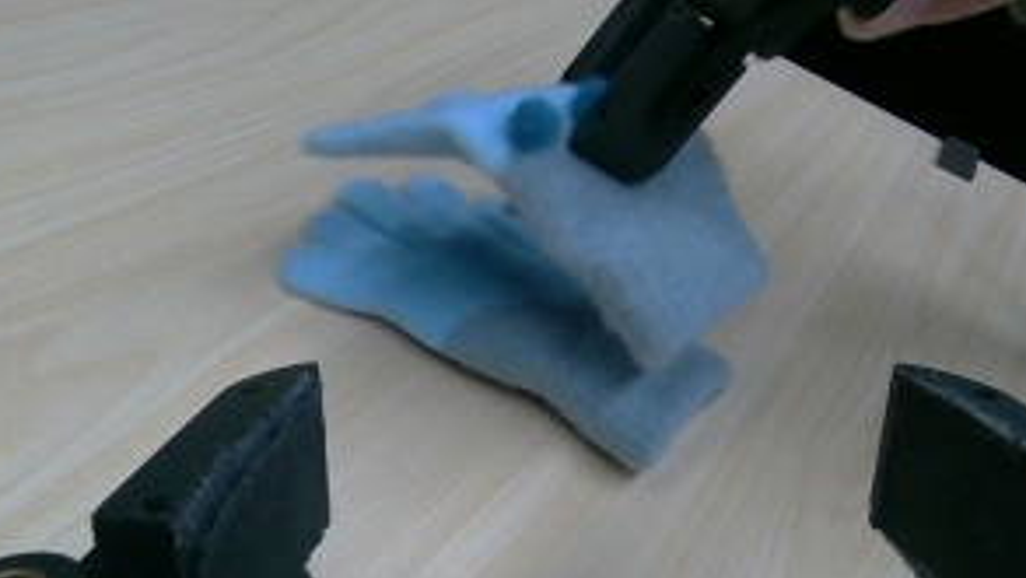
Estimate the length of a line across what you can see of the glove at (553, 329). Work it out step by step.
Physical size ≈ 13.2 cm
Edges: (327, 211), (702, 408)
Size in the image = sqrt((702 - 327)^2 + (408 - 211)^2) = 424 px
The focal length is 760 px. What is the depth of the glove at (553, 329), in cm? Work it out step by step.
Depth = focal length * physical size / size in the image = 760 * 13.2 / 424 = 23.7 cm
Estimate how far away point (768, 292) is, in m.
0.285
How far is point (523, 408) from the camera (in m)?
0.214
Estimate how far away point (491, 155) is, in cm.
17.2
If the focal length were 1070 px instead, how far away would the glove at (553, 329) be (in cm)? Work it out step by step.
Depth = focal length * physical size / size in the image = 1070 * 13.2 / 424 = 33.3 cm
